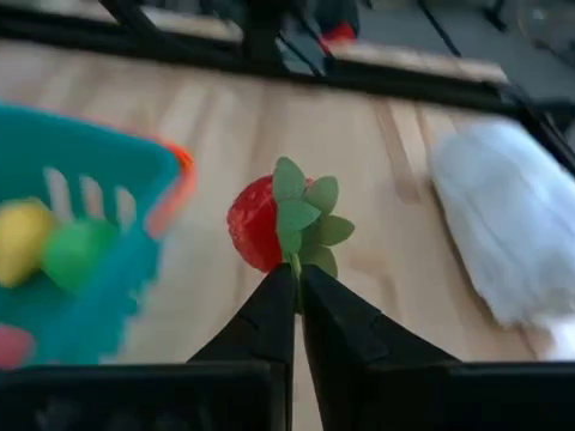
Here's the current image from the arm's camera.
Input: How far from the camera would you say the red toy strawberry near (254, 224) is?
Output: I'd say 12.8 cm.
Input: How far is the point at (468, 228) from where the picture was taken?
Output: Looks like 32.4 cm.
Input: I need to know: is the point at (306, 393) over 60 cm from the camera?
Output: No.
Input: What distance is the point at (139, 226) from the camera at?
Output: 18.0 cm from the camera.
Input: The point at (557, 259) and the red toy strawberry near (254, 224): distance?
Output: 23.3 cm or so.
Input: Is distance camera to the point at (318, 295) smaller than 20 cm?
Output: Yes.
